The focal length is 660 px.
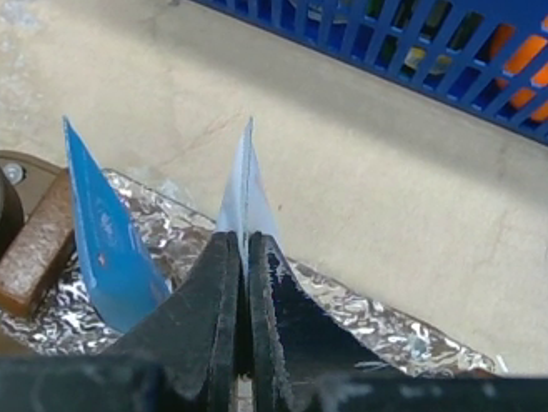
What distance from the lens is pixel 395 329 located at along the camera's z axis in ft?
0.834

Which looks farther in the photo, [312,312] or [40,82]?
[40,82]

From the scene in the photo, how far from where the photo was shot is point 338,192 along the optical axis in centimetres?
37.0

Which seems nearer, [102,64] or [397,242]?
[397,242]

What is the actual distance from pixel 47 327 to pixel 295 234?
0.155 metres

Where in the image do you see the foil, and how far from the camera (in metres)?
[372,329], 0.252 metres

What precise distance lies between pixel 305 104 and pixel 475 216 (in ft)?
0.381

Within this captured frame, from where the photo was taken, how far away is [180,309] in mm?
98

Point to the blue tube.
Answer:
[105, 236]

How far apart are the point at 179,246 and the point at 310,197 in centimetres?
12.5

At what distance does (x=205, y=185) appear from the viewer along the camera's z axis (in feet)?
1.198

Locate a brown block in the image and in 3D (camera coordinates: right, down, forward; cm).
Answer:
(32,247), at (-8.9, 1.5, 23.9)

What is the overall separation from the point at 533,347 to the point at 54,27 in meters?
0.331

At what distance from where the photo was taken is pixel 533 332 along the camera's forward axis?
1.145ft

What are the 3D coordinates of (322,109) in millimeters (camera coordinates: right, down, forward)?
(28, -57, 388)

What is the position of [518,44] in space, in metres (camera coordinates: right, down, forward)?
(0.116, -0.077, 0.310)

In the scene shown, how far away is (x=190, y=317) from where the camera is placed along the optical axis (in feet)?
0.311

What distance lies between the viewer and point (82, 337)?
0.781ft

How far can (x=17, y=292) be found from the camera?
233 mm

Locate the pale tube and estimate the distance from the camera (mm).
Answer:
(244, 185), 129 mm

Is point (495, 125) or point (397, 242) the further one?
point (495, 125)
